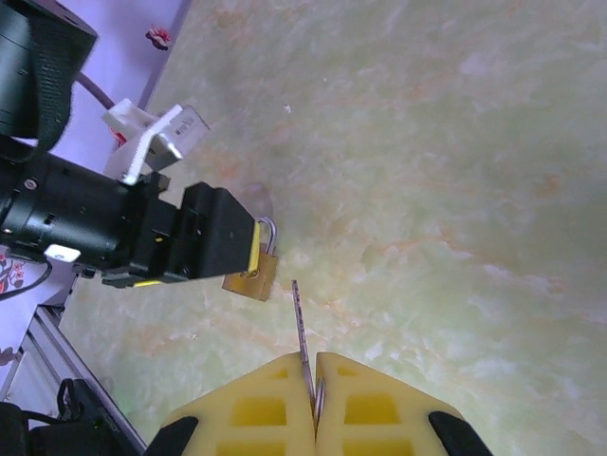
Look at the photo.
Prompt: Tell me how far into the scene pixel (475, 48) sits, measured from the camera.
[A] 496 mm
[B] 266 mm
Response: [B] 266 mm

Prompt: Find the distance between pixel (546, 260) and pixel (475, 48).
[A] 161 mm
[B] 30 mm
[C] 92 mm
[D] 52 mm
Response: [A] 161 mm

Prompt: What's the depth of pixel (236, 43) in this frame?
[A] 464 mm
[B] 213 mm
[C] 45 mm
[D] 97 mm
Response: [A] 464 mm

